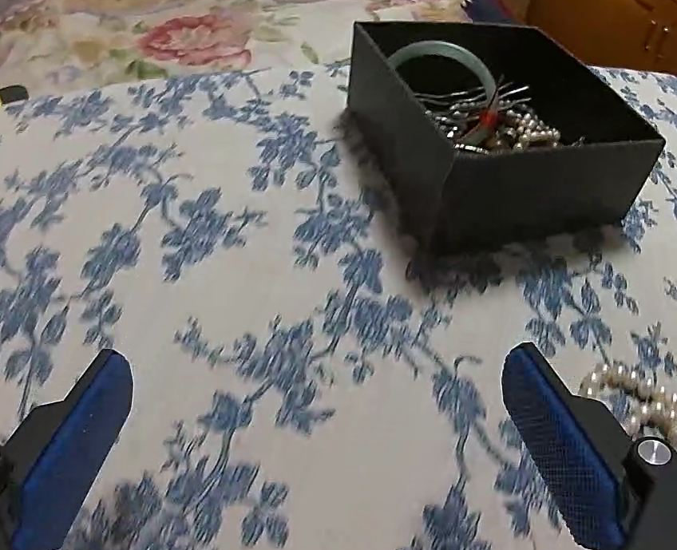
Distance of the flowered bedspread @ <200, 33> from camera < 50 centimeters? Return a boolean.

False

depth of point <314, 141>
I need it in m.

Around 0.263 meters.

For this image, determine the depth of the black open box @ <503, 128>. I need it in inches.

Around 10.5 inches.

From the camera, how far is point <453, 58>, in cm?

Around 26.2 centimeters.

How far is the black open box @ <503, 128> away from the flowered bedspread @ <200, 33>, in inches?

Around 37.1 inches.

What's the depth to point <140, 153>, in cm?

Around 24.6 centimeters.

